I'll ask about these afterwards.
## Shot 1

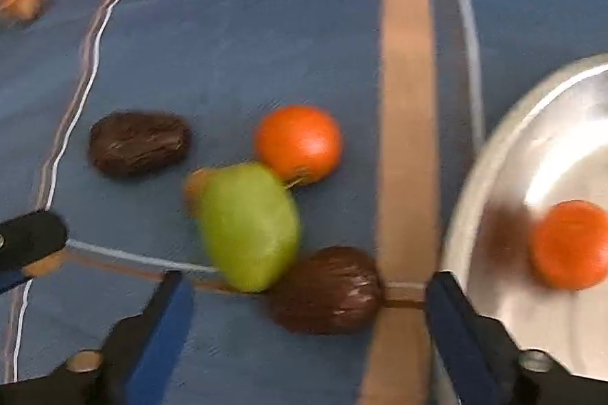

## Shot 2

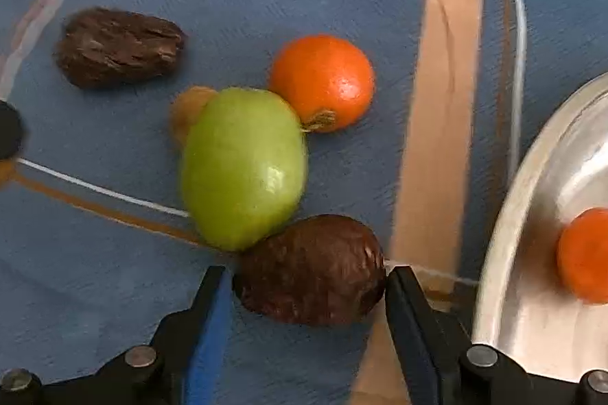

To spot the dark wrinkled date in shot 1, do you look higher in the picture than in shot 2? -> no
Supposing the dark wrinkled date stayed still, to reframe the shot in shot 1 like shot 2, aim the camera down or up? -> down
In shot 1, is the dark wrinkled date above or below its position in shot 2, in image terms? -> below
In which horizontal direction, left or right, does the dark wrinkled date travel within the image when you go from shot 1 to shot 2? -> left
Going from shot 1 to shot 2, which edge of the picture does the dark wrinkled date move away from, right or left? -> right
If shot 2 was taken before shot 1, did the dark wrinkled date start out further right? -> no
